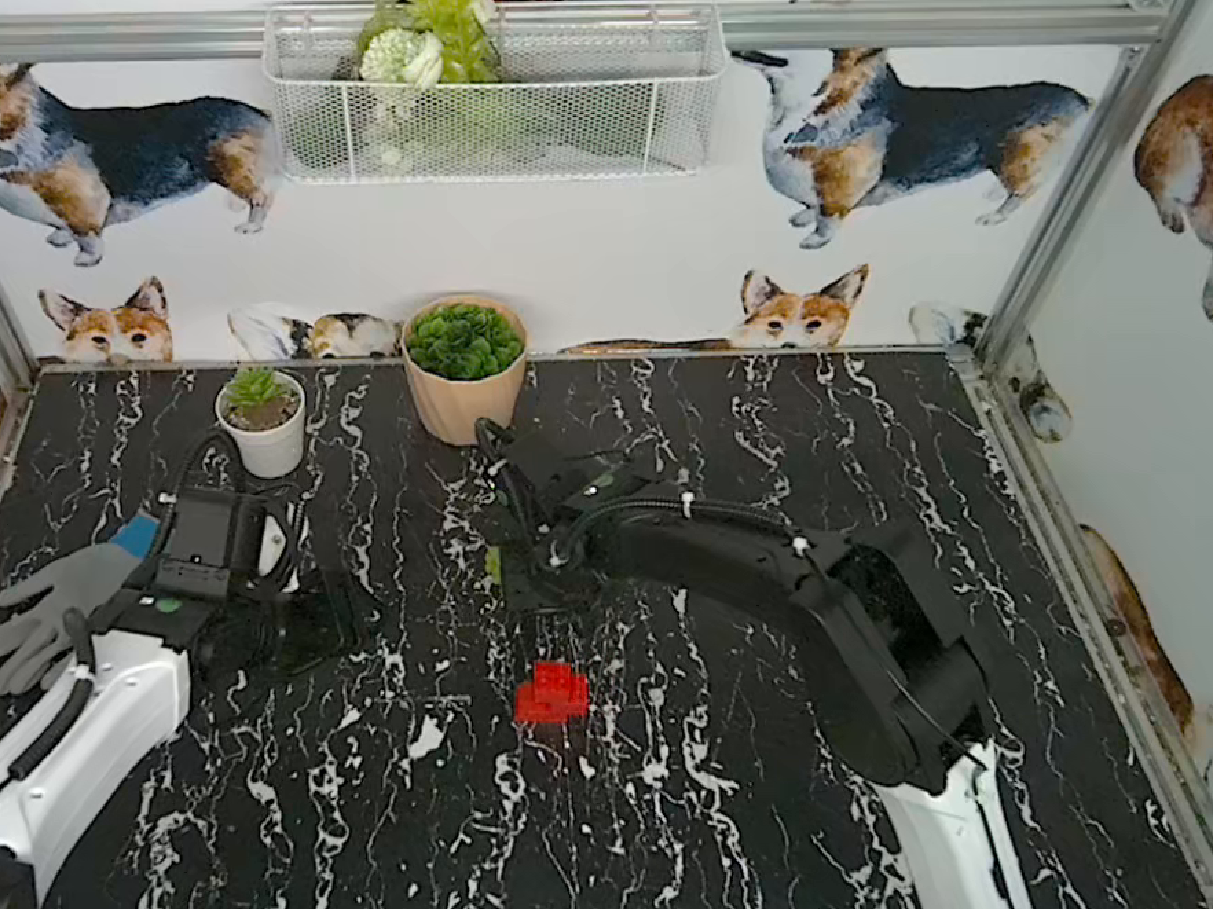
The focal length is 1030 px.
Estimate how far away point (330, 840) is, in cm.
87.4
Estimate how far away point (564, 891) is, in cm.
84.9
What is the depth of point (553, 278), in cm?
121.9
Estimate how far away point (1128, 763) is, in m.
0.917
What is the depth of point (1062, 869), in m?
0.859
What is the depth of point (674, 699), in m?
0.962
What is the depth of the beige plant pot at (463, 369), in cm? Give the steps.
Opposite edges: (400, 369), (526, 369)
True size ~ 13.1 cm
Size in the image = 526 - 400 = 126 px
Depth = focal length * true size / size in the image = 1030 * 13.1 / 126 = 107.1 cm
